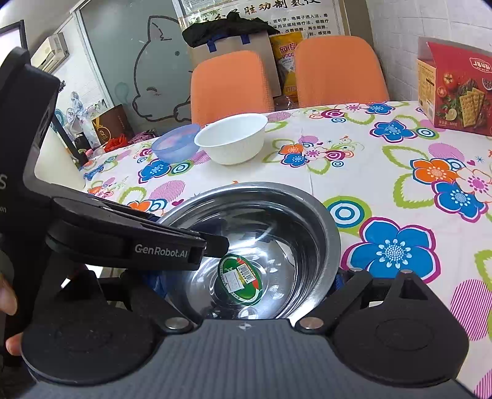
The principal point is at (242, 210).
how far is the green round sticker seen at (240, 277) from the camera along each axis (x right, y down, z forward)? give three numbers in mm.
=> (-4, 51, 146)
